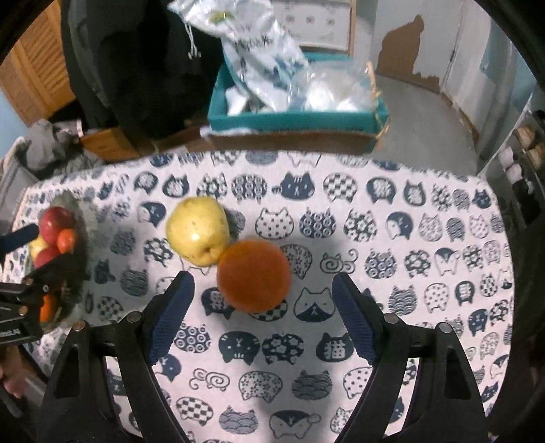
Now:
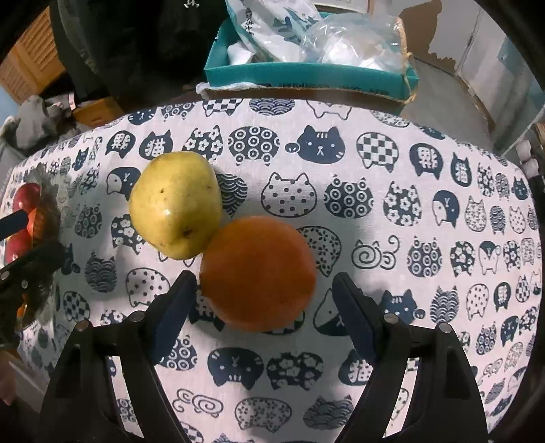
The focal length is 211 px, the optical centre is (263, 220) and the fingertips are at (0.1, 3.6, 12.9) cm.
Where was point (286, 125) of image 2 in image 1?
[272, 173]
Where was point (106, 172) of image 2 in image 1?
[136, 205]
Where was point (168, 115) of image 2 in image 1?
[183, 162]
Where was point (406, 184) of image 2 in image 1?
[363, 210]
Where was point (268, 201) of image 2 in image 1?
[260, 228]
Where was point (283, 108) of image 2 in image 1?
[270, 158]
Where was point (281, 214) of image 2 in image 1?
[269, 237]
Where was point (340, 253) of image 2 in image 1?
[311, 262]
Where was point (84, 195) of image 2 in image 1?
[117, 222]
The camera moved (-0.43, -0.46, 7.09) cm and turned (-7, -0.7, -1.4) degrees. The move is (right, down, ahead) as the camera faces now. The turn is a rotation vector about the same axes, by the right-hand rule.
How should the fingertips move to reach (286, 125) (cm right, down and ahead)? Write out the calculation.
Match in image 1: (272, 173)
Lens distortion: too large to triangulate
Depth by eye: about 16.3 cm
Right of the camera: about 1.9 cm
Down from the camera: about -7.9 cm
From the fingertips = (right, down, depth) - fingertips = (1.9, -7.9, 16.3) - (0.1, 3.6, 12.9) = (1.8, -11.5, 3.4) cm
Would the fingertips close on that exact spot? no
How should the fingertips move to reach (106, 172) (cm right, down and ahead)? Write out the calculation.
Match in image 1: (136, 205)
Lens distortion: too large to triangulate
Depth by eye: about 16.1 cm
Right of the camera: about -15.5 cm
Down from the camera: about -4.8 cm
From the fingertips = (right, down, depth) - fingertips = (-15.5, -4.8, 16.1) - (0.1, 3.6, 12.9) = (-15.6, -8.4, 3.2) cm
Would the fingertips close on that exact spot? no
